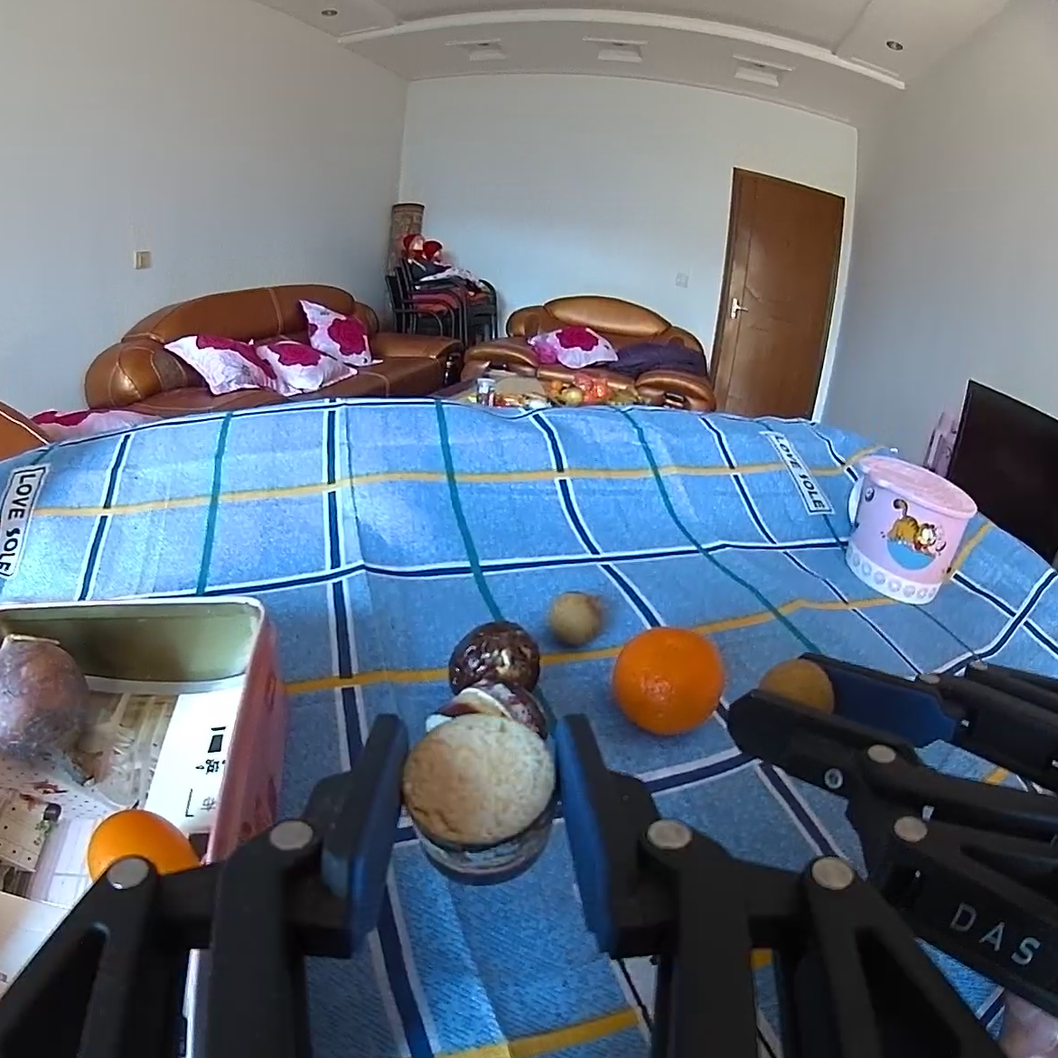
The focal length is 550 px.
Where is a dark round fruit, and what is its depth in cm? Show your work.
Position in the image: (498, 651)
Edges: (451, 656), (539, 655)
Size in pixels = sqrt((539 - 451)^2 + (656 - 655)^2) = 88 px
Real size: about 3.4 cm
Distance from the camera = focal length * real size / size in pixels = 550 * 3.4 / 88 = 21.2 cm
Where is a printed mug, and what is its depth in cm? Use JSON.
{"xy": [910, 517], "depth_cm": 29.5}
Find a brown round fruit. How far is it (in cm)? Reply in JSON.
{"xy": [800, 680], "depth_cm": 13.9}
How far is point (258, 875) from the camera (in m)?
0.07
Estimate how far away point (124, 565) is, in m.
0.28
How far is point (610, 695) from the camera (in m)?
0.23
